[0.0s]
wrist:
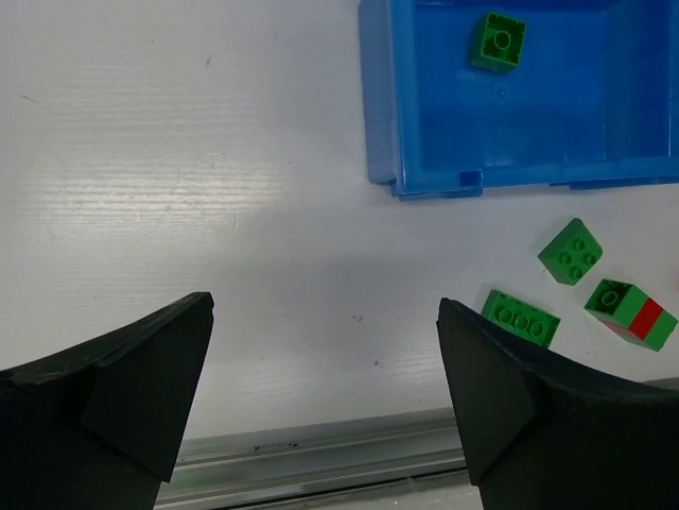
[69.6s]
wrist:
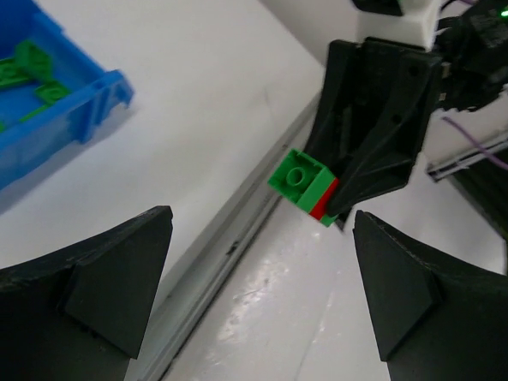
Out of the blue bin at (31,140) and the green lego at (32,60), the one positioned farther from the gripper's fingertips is the green lego.
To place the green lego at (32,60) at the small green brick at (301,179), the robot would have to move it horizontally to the right in the image.
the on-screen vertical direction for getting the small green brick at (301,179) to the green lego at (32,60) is up
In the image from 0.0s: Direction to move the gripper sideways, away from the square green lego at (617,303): left.
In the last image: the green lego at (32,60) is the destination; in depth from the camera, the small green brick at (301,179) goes farther
